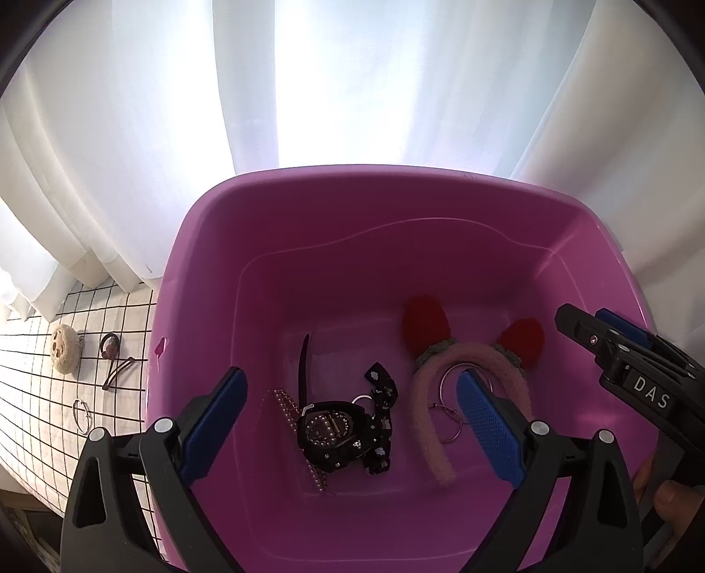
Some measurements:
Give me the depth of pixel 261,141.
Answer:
158 millimetres.
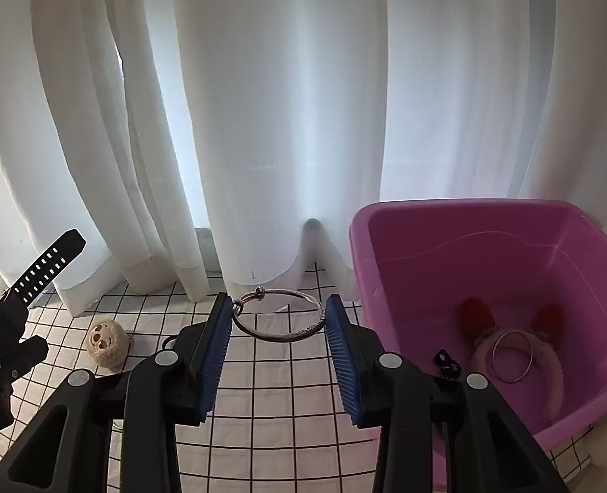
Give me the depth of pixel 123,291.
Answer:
448 millimetres.
